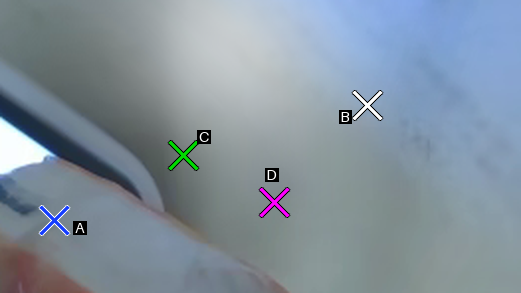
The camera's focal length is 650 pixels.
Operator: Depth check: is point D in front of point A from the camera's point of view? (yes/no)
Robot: no
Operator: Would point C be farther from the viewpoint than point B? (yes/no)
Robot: yes
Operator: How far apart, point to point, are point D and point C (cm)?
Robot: approx. 3.6cm
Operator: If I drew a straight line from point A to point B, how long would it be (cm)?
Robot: approx. 12.9cm
